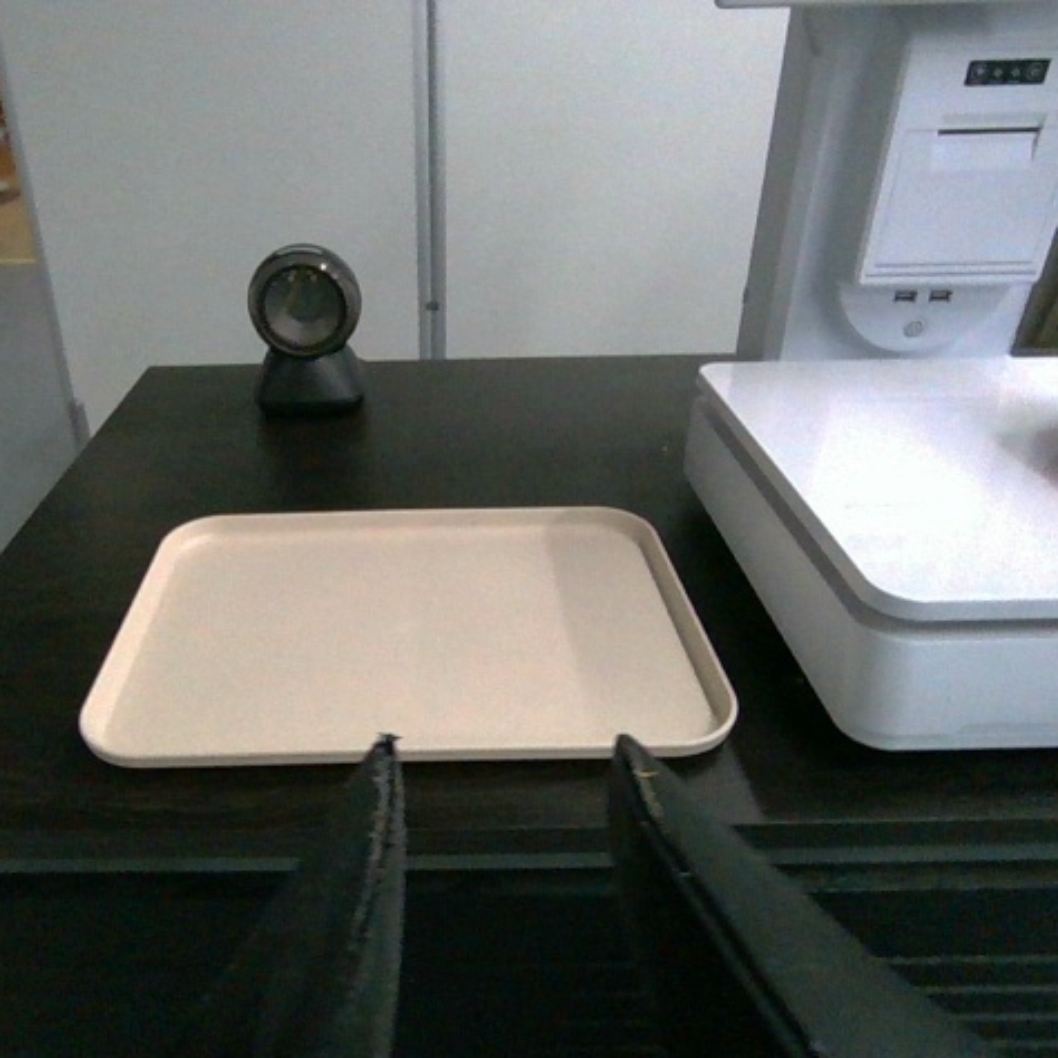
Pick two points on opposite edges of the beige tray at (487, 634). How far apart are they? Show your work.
Actual size ≈ 30.4 cm
Opposite edges: (115, 642), (700, 630)
Size in pixels = √((700 − 115)² + (642 − 630)²) = 585 px
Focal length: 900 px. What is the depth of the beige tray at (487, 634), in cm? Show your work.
Distance = focal length × actual size / size in pixels = 900 × 30.4 / 585 = 46.8 cm
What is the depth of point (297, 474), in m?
0.665
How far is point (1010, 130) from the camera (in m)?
0.555
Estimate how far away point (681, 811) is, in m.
0.081
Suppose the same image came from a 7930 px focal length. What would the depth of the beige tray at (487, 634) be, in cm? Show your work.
Distance = focal length × actual size / size in pixels = 7930 × 30.4 / 585 = 412.1 cm
